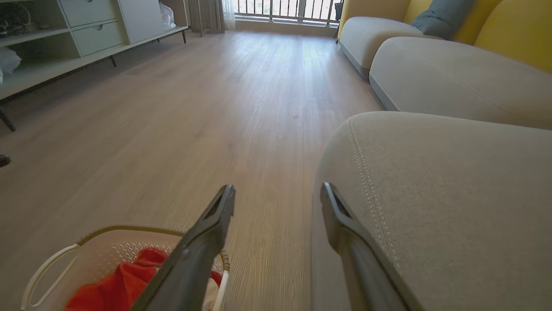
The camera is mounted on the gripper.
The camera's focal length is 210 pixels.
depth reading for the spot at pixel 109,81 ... 134 centimeters
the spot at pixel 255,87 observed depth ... 136 centimeters
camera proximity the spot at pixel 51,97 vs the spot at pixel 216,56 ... The spot at pixel 51,97
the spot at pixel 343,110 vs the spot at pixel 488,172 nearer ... The spot at pixel 488,172
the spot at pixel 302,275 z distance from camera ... 50 centimeters
